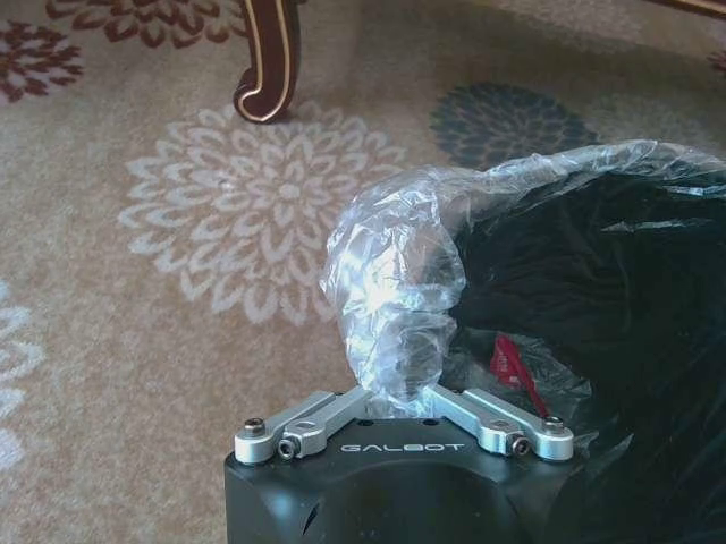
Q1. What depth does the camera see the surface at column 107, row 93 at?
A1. About 698 mm from the camera.

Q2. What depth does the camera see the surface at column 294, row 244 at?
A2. About 608 mm from the camera.

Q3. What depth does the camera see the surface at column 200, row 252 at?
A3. About 572 mm from the camera.

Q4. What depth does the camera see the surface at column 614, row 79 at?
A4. About 1046 mm from the camera.

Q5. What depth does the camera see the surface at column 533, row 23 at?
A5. About 1132 mm from the camera.

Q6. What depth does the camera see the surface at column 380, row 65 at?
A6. About 889 mm from the camera.

